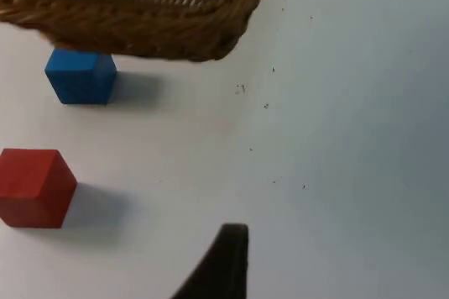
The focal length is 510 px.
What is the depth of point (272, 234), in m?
0.429
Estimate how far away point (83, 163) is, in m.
0.492
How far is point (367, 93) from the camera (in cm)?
52.9
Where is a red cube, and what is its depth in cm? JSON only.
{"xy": [33, 186], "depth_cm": 41.2}
